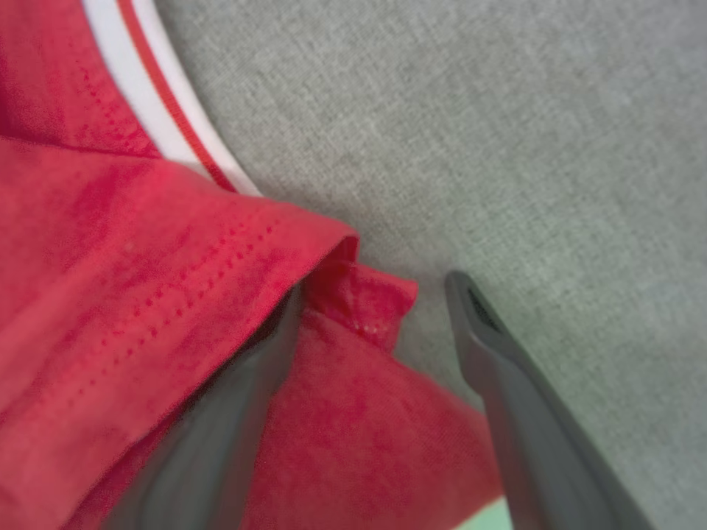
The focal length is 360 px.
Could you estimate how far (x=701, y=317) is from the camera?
98 mm

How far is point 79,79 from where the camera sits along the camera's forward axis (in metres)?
0.082

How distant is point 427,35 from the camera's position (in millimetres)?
80

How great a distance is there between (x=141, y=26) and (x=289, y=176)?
0.148 ft

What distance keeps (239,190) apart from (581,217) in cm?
8.8

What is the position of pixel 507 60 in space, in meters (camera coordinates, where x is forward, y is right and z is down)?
(0.081, 0.036, -0.048)

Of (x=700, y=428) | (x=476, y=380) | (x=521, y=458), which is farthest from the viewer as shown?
(x=700, y=428)

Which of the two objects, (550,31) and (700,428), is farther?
(700,428)

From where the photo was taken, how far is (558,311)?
0.098 metres

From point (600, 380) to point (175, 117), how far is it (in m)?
0.137

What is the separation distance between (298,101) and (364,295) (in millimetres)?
50

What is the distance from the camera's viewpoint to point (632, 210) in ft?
0.294

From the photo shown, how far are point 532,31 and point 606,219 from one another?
51 millimetres

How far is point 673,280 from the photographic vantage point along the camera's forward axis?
95 millimetres

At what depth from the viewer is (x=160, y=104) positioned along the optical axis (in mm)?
84

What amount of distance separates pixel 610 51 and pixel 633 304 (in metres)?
0.067

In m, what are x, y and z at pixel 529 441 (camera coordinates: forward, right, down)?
(0.061, 0.031, 0.031)

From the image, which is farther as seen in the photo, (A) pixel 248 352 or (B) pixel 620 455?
(B) pixel 620 455

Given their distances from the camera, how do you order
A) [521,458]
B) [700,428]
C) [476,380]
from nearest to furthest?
[521,458] → [476,380] → [700,428]

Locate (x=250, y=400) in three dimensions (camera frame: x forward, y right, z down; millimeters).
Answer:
(72, -20, 27)

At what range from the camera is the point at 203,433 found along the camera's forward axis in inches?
2.51

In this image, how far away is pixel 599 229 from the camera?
9.1 centimetres

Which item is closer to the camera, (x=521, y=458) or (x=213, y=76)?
(x=521, y=458)
